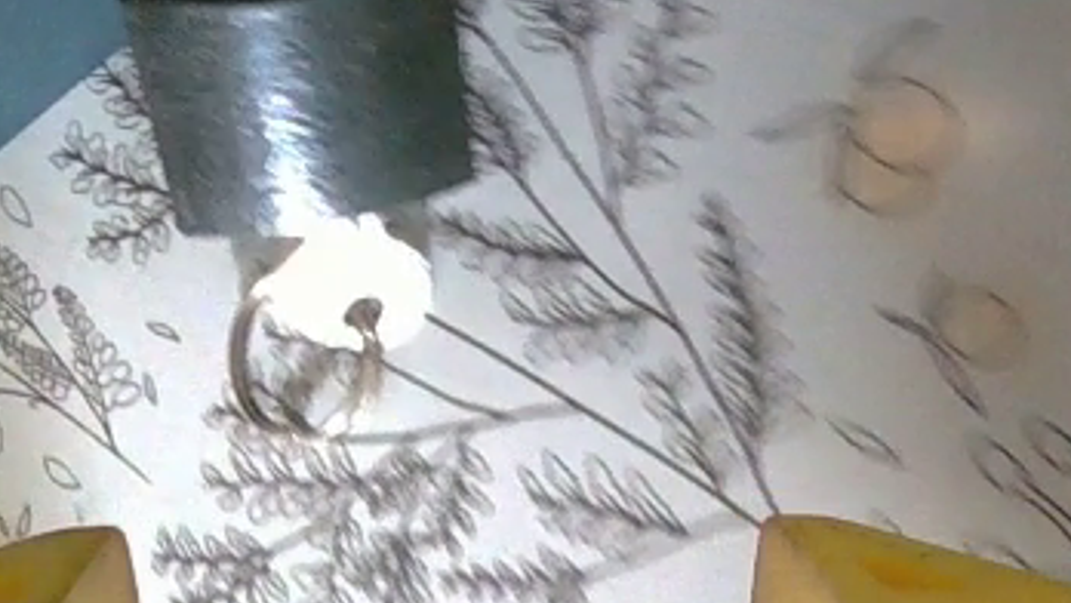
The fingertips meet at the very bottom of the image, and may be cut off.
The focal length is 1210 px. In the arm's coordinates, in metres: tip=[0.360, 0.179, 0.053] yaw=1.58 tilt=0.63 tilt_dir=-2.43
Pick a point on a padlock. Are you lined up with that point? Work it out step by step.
Padlock: pixel (293, 50)
Spot straight below the gripper: (604, 458)
Gap right in the picture ~ -0.018 m
Gap up in the picture ~ 0.043 m
Picture right, in the arm's axes = (cos(yaw), sin(yaw)) = (cos(1.58), sin(1.58)) = (-0.009, 1.000)
Picture up, in the arm's axes = (-sin(yaw), cos(yaw)) = (-1.000, -0.009)
Move = gap right * picture right + gap up * picture up = -0.018 * (-0.009, 1.000) + 0.043 * (-1.000, -0.009) = (-0.043, -0.018) m
New position = tip + move = (0.360, 0.179) + (-0.043, -0.018) = (0.317, 0.161) m
Distance to move = sqrt((-0.043)**2 + (-0.018)**2) = 0.047 m
Lined up (within 0.02 m)? 0.047 >= 0.02, so no
